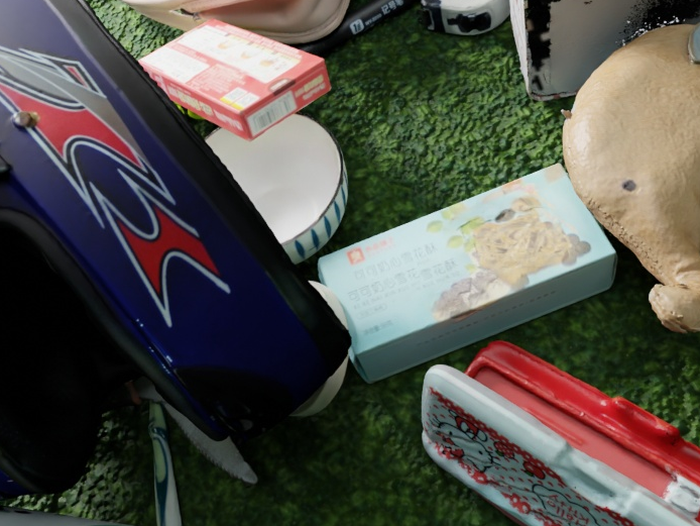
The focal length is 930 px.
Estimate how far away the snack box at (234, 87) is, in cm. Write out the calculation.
Endpoints: (138, 60), (330, 89)
Physical span ≈ 14.2 cm
Span in pixels = sqrt((330 - 138)^2 + (89 - 60)^2) = 194 px
Depth = focal length * physical span / span in pixels = 930 * 14.2 / 194 = 68.1 cm
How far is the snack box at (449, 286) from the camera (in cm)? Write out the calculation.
Endpoints: (349, 332), (603, 230)
Physical span ≈ 17.5 cm
Span in pixels = sqrt((603 - 349)^2 + (332 - 230)^2) = 274 px
Depth = focal length * physical span / span in pixels = 930 * 17.5 / 274 = 59.4 cm
